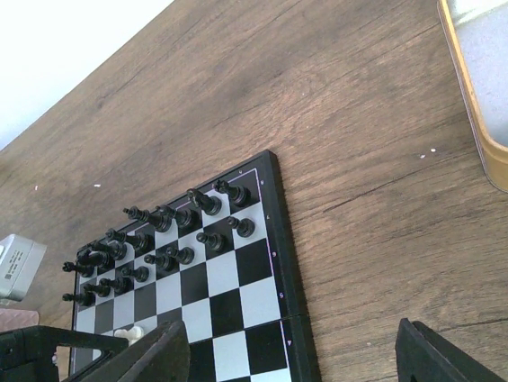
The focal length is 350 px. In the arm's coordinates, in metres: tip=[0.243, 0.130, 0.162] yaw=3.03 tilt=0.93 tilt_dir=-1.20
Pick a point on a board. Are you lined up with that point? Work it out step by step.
Board: at (238, 301)
Where the gripper would land, going straight down: (420, 345)
Error right in the picture: about -0.128 m
Error up in the picture: about 0.032 m
Picture right, in the arm's axes = (cos(yaw), sin(yaw)) = (cos(3.03), sin(3.03)) = (-0.994, 0.111)
Picture up, in the arm's axes = (-sin(yaw), cos(yaw)) = (-0.111, -0.994)
Move = error right * picture right + error up * picture up = -0.128 * (-0.994, 0.111) + 0.032 * (-0.111, -0.994) = (0.124, -0.046) m
Goal = tip + move = (0.243, 0.130) + (0.124, -0.046) = (0.367, 0.084) m
Distance to move = sqrt(0.124^2 + (-0.046)^2) = 0.132 m
Lined up (within 0.02 m)? 0.132 >= 0.02, so no
